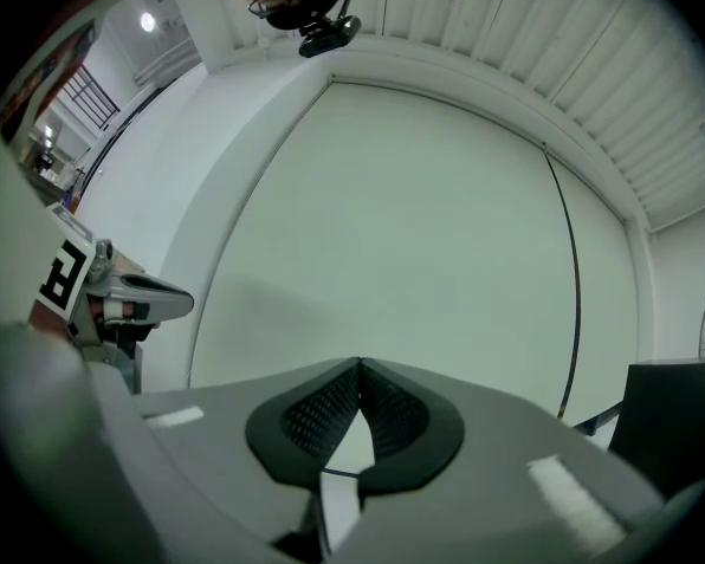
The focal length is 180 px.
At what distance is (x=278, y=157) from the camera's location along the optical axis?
686mm

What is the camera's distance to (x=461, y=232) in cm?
60.6

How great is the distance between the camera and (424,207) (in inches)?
24.60

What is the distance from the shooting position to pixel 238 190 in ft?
1.972

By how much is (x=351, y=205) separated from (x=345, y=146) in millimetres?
340

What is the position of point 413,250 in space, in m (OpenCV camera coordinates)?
(0.212, -0.111, 0.594)

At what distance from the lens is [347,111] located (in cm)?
74.8

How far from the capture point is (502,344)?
1.734 ft

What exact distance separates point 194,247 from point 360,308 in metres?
0.595

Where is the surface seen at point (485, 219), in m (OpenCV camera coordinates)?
(0.560, -0.261, 0.616)

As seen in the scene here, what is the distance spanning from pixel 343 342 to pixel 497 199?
2.977 ft

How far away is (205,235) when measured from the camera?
0.519m

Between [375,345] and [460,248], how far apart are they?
0.466 metres

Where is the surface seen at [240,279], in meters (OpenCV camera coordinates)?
(-0.401, -0.006, 0.586)

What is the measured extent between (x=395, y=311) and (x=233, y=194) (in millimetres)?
745

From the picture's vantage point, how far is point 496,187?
64.9 centimetres

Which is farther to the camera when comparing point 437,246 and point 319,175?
point 319,175

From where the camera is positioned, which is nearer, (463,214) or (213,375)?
(213,375)

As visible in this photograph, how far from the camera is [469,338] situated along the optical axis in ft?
1.764

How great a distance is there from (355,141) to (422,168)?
0.338 meters

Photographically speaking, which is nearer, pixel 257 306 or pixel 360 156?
pixel 257 306
